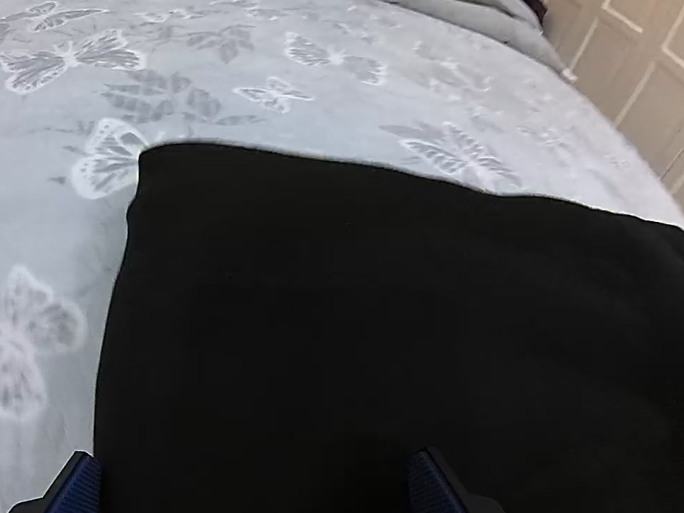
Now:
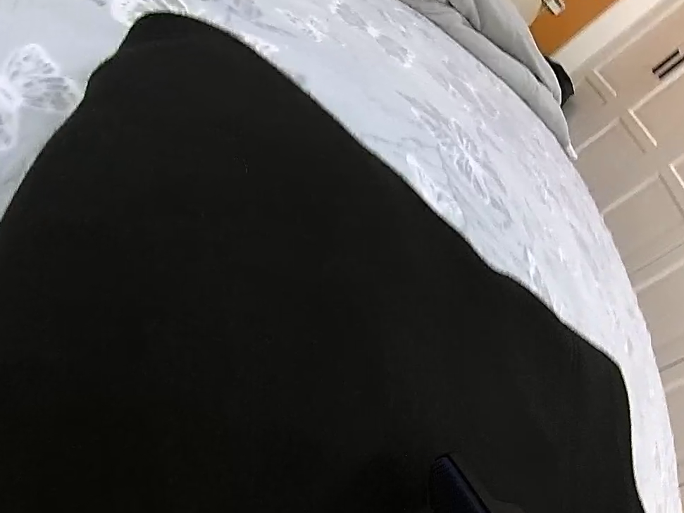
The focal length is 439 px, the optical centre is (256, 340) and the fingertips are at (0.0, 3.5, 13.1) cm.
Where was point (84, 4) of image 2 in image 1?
[45, 189]
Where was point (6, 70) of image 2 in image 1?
[5, 314]
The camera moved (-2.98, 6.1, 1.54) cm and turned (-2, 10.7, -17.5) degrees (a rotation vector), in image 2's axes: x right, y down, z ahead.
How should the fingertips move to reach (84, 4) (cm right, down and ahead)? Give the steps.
Same point in image 1: (45, 189)
Lens distortion: too large to triangulate
Depth ~ 18.6 cm
Right of the camera ~ -10.2 cm
Down from the camera ~ -19.8 cm
Offset = (right, down, depth) - fingertips = (-10.2, -19.8, 18.6) - (0.0, 3.5, 13.1) = (-10.2, -23.3, 5.5) cm
If I closed now, would that point be between the fingertips? no
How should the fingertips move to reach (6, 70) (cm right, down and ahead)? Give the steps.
Same point in image 1: (5, 314)
Lens distortion: too large to triangulate
Depth ~ 14.2 cm
Right of the camera ~ -11.0 cm
Down from the camera ~ -11.9 cm
Offset = (right, down, depth) - fingertips = (-11.0, -11.9, 14.2) - (0.0, 3.5, 13.1) = (-11.0, -15.4, 1.1) cm
If I closed now, would that point be between the fingertips? no
